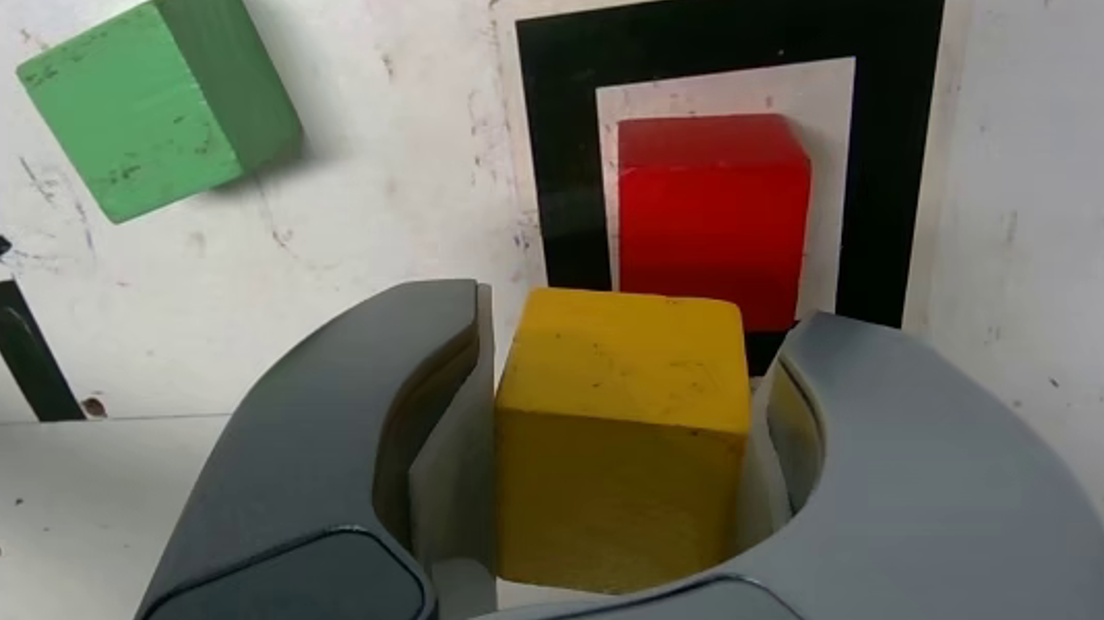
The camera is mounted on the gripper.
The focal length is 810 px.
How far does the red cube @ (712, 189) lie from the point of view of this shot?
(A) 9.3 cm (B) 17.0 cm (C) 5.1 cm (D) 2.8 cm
B
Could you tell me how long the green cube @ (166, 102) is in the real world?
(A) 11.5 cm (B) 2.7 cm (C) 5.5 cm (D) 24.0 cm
C
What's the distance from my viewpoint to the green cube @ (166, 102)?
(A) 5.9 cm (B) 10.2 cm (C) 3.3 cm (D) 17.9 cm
D
